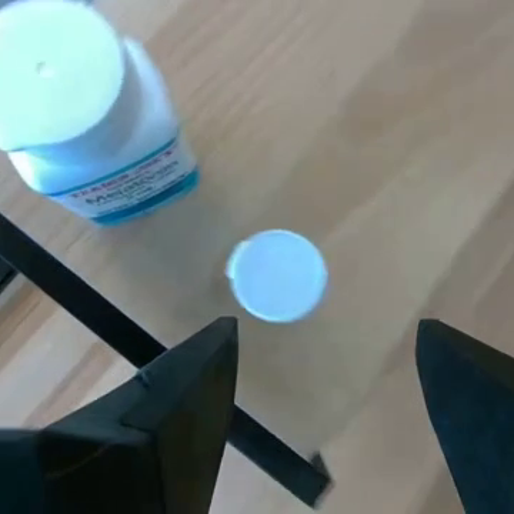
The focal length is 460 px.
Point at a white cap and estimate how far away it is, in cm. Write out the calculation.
Pixel: (277, 266)
Edges: (236, 297), (320, 255)
Size in pixels = sqrt((320 - 236)^2 + (297 - 255)^2) = 94 px
Actual size: about 2.7 cm
Distance from the camera = focal length * actual size / size in pixels = 460 * 2.7 / 94 = 13.2 cm
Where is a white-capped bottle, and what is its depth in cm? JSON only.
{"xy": [64, 80], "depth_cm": 11.2}
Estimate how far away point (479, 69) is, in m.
0.209
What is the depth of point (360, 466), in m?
0.330
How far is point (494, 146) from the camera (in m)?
0.205
